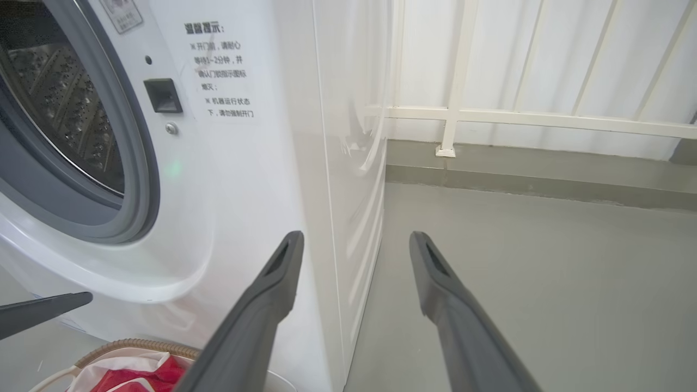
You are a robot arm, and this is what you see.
Is the printed label at (225,70) nearer to the camera than the white railing at (517,117), or the other way round? Answer: The printed label.
Which one's further back, the small dark latch socket at (163,95) or the spot at pixel (313,338)? Answer: The spot at pixel (313,338).
Check whether the distance from the camera to the spot at pixel (590,108) exceeds 55 cm. (yes/no) Answer: Yes.
Range to the spot at pixel (557,166)? A rough figure will do. Answer: 93 cm.
